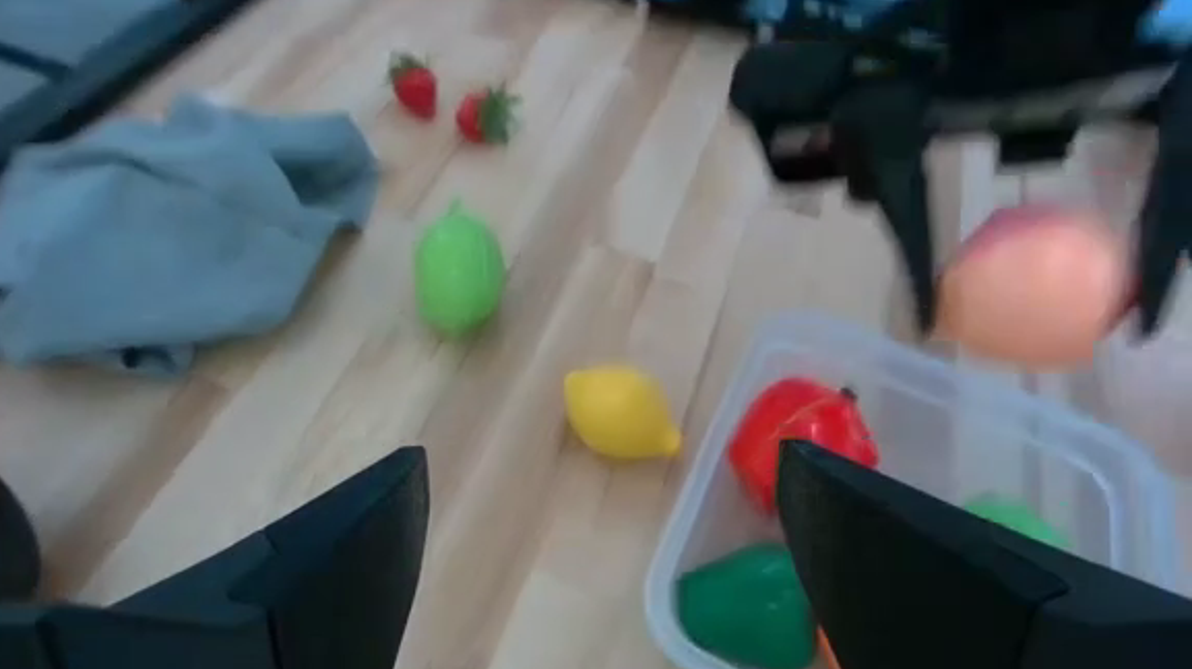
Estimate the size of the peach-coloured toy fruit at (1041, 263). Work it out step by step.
Physical span ≈ 4.6 cm
Edge pixels: (1018, 365), (1054, 207)
Apparent span = √((1054 − 1018)² + (365 − 207)²) = 162 px
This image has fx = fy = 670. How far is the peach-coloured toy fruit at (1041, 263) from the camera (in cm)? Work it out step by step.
Depth = focal length × physical span ÷ apparent span = 670 × 4.6 ÷ 162 = 19.0 cm
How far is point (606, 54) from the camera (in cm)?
53.9
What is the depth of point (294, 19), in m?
0.553
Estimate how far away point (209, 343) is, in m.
0.360
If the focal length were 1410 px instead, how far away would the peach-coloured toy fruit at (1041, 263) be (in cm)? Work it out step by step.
Depth = focal length × physical span ÷ apparent span = 1410 × 4.6 ÷ 162 = 40.0 cm
